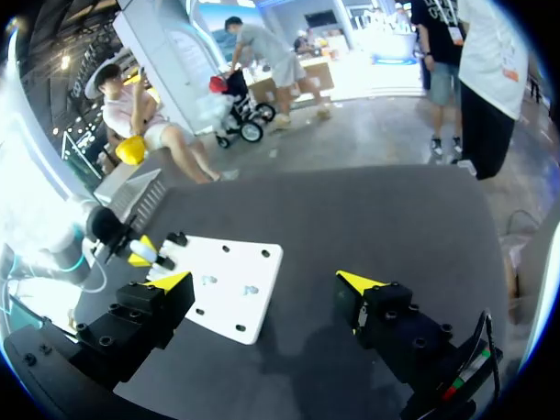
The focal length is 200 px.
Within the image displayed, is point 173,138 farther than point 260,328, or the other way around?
point 173,138

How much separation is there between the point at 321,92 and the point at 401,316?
3.131 meters

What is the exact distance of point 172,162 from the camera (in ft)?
3.484

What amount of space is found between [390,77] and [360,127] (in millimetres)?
1714

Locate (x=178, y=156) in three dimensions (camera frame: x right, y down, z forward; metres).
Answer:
(-0.624, -0.332, 1.055)

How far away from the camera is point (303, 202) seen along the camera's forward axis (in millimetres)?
352

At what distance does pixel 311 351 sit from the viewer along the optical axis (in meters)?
0.187

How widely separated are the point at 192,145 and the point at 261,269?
4.564 feet

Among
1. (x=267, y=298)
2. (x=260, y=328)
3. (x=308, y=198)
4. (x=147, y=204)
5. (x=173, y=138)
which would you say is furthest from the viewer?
(x=173, y=138)

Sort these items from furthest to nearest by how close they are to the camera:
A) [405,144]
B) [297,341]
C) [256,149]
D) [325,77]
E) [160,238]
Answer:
[325,77] > [256,149] > [405,144] > [160,238] > [297,341]

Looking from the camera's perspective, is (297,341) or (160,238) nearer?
(297,341)

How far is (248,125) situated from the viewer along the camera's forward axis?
7.161 feet

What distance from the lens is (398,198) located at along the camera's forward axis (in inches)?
10.90

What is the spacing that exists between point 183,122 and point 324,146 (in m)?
2.733

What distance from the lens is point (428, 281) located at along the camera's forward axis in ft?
0.597

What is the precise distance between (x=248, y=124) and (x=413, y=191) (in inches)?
88.19

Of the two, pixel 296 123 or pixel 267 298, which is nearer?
pixel 267 298

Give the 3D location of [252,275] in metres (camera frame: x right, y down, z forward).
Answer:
(-0.041, 0.100, 0.283)

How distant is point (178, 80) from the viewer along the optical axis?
8.133 feet

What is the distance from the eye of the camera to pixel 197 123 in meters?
3.175

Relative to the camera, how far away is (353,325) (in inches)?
3.02

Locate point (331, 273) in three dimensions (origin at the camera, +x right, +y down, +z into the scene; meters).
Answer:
(0.071, 0.087, 0.248)

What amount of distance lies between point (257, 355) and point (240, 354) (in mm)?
26
